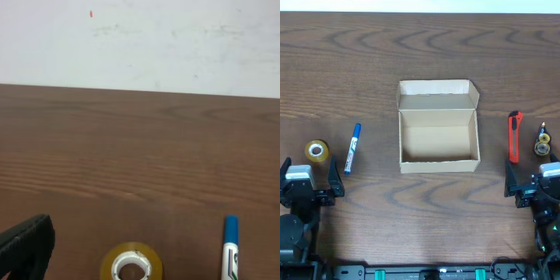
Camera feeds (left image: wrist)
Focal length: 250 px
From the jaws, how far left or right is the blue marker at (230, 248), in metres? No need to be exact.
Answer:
Right: 0.06 m
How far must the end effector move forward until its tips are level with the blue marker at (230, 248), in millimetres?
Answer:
~105 mm
